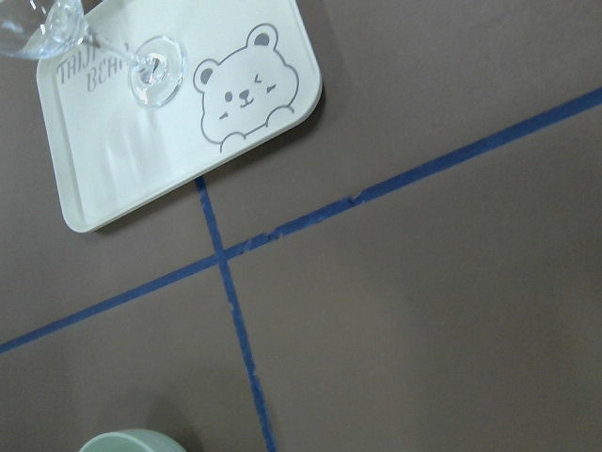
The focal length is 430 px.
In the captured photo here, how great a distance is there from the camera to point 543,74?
288 millimetres

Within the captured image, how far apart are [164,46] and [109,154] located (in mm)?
123

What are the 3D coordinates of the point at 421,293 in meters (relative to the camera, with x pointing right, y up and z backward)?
(0.086, -0.049, -0.313)

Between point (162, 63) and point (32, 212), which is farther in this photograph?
point (32, 212)

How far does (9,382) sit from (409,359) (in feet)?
1.517

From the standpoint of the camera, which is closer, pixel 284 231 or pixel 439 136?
pixel 439 136

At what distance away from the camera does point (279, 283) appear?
0.361 meters

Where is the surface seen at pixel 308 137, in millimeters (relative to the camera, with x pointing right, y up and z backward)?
(5, 72, -358)

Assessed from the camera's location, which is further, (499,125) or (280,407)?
(280,407)

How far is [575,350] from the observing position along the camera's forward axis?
0.272m

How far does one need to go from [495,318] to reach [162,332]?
289mm

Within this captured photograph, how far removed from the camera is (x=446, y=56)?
31.5cm

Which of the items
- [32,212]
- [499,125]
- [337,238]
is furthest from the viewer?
[32,212]

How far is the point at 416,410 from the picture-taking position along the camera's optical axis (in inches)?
12.21

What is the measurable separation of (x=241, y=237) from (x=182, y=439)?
19.1 centimetres

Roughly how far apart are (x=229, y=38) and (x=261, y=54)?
0.040 metres

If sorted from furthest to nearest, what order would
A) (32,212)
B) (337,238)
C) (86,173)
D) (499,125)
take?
(32,212) > (86,173) > (337,238) > (499,125)

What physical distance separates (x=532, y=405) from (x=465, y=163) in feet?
0.542

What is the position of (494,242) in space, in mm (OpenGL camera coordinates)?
(130, -12, -295)

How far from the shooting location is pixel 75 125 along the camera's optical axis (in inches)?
18.71

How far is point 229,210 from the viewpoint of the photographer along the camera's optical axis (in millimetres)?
387

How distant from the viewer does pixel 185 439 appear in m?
0.391

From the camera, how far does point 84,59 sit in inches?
18.70
